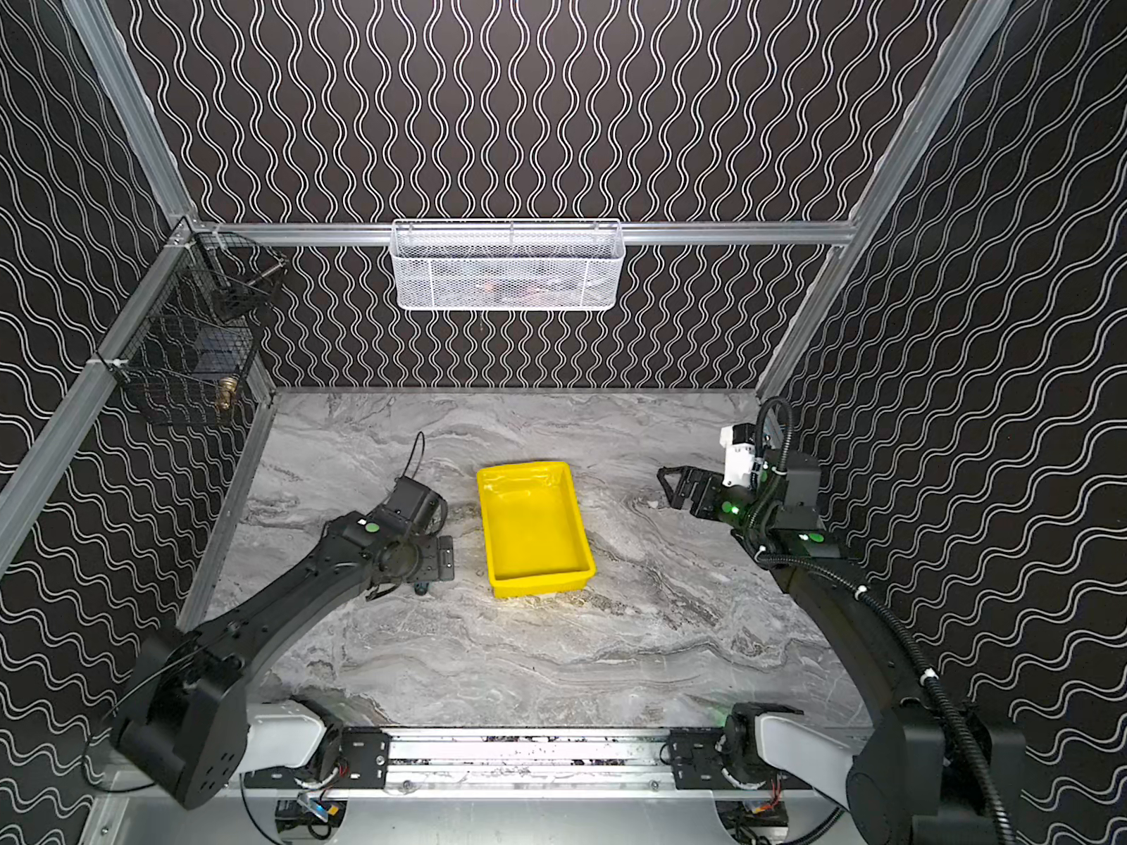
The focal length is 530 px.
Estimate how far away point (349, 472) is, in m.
1.093
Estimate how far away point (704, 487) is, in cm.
73.4
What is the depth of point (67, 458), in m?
0.636
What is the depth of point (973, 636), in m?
0.712
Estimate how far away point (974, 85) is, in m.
0.738
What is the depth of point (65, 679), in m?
0.679
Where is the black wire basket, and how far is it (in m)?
(192, 348), 0.935 m
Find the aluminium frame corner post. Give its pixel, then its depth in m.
(938, 75), 0.762 m
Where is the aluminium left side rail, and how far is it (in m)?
(66, 458), 0.636 m
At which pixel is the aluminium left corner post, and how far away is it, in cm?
(106, 48), 72.2 cm
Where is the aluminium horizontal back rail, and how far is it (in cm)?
(202, 234), 92.8 cm
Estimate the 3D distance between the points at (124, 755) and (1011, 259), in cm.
110.7
